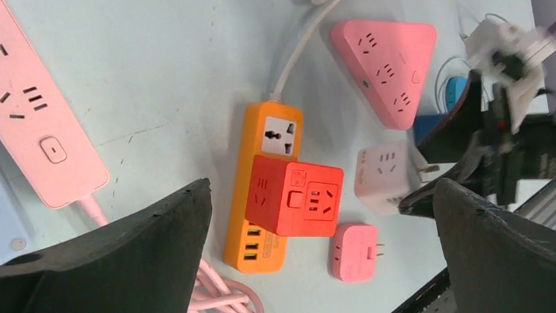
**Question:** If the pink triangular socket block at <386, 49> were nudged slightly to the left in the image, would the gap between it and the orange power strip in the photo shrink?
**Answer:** yes

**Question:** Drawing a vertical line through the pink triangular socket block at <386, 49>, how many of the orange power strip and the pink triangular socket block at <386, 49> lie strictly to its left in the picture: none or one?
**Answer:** one

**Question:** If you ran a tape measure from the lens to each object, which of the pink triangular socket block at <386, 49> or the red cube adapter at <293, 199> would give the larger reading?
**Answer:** the pink triangular socket block

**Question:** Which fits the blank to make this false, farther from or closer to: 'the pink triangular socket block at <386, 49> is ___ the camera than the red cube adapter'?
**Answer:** closer to

